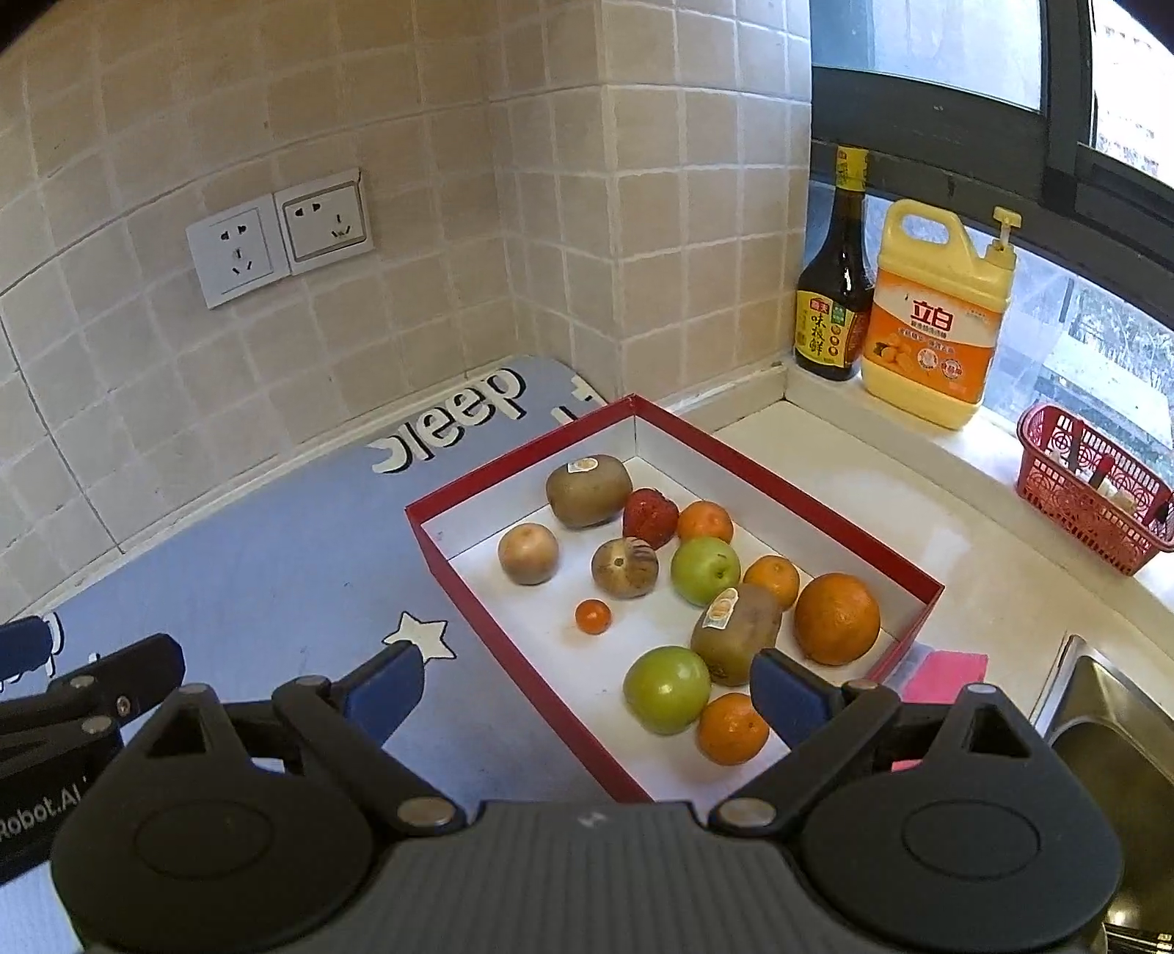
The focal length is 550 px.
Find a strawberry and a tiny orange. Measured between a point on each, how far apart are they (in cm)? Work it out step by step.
Strawberry: pixel (648, 515), depth ≈ 40.8 cm
Tiny orange: pixel (593, 613), depth ≈ 36.6 cm
Offset in the image plane ≈ 7.8 cm
Depth offset = 40.8 − 36.6 = 4.2 cm
Total distance = √(offset in the image plane² + depth offset²) = √(7.8² + 4.2²) = 8.9 cm
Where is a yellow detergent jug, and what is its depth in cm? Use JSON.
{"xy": [935, 315], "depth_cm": 43.8}
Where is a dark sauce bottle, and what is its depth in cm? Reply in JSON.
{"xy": [832, 271], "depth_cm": 51.2}
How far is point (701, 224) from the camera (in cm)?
44.0
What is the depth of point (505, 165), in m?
0.47
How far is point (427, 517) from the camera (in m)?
0.40
